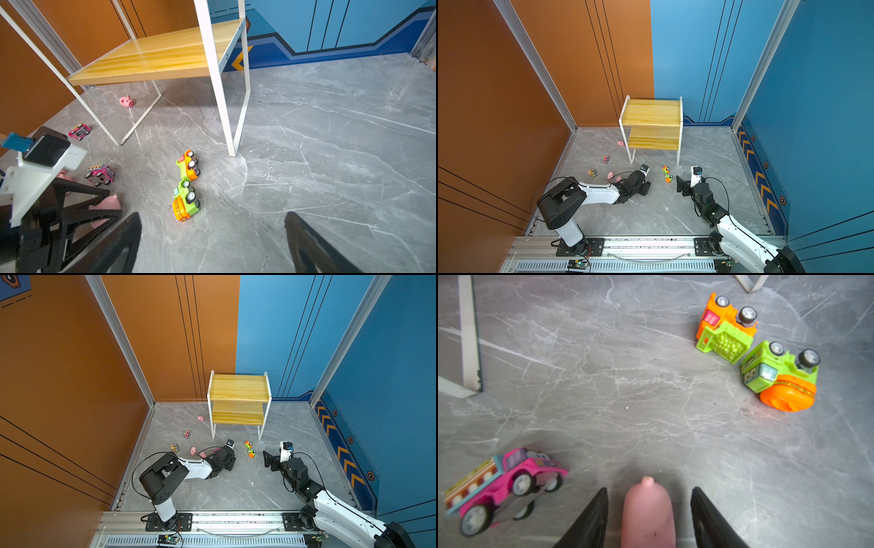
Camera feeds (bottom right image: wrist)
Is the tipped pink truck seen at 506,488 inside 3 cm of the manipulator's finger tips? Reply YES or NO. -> NO
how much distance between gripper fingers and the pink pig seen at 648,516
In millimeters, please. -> 13
